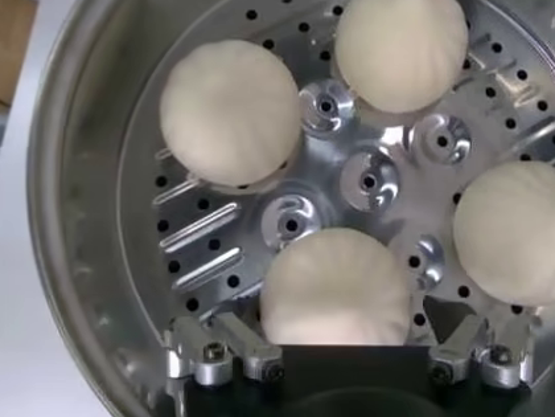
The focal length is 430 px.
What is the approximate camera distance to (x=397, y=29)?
0.217 meters

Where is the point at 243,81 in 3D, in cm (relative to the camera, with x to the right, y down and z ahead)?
(-1.6, -6.4, 22.0)

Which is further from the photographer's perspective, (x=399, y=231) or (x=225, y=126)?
(x=399, y=231)

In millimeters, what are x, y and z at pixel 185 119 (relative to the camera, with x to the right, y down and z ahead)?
(-45, -44, 220)

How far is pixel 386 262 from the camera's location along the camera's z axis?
0.215 meters

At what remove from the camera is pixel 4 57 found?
1.290 metres

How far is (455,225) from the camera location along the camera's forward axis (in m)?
0.229

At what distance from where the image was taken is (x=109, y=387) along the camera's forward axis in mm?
168

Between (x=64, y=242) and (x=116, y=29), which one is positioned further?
(x=116, y=29)

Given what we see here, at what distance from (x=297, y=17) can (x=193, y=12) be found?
63 millimetres

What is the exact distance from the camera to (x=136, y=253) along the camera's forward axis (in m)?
0.243

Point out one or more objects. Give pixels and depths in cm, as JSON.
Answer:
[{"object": "perforated tray", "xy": [364, 182], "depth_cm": 25.0}]

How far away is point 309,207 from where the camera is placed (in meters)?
0.249

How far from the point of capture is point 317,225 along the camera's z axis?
24.7cm

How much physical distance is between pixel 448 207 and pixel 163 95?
170 millimetres

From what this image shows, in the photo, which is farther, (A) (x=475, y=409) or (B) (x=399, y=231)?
(B) (x=399, y=231)

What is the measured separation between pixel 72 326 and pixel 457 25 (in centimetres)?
22.8

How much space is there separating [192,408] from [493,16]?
27.1 cm
